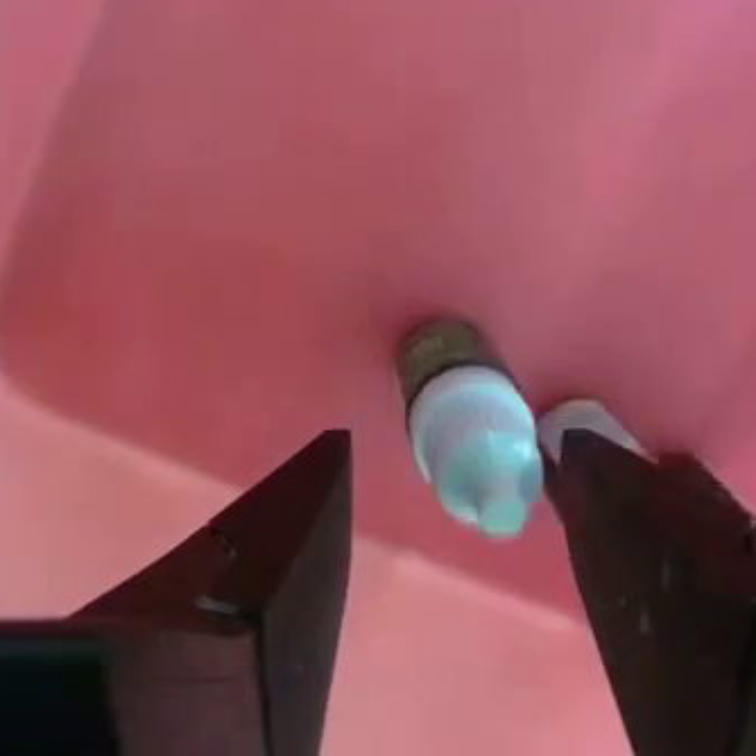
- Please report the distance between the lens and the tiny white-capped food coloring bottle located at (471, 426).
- Roughly 9.9cm.
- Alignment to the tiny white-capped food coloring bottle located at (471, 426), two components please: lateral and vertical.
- 0.1cm left / 1.2cm up.
